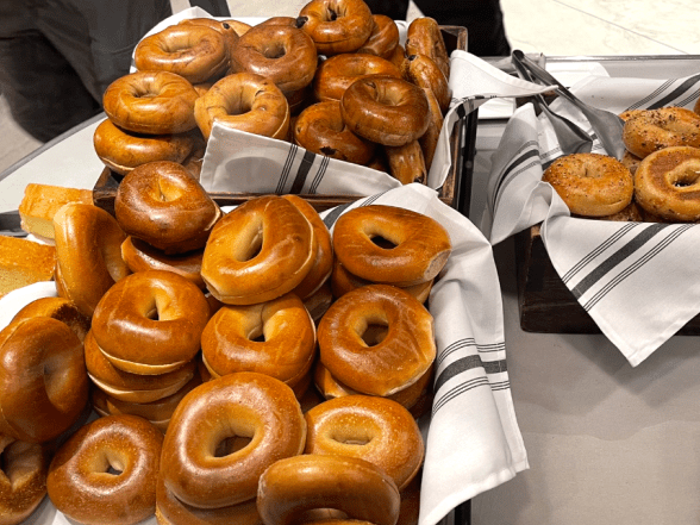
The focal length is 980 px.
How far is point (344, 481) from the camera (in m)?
0.635
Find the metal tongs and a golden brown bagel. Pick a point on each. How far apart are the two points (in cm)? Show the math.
Metal tongs: at (592, 113), depth ≈ 102.9 cm
Golden brown bagel: at (222, 425), depth ≈ 69.8 cm
Gap in the image plane ≈ 43.5 cm
Depth gap = 102.9 − 69.8 = 33.1 cm
Straight-line distance = √(gap in the image plane² + depth gap²) = √(43.5² + 33.1²) = 54.7 cm
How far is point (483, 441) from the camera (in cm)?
71.3
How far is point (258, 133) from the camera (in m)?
0.911
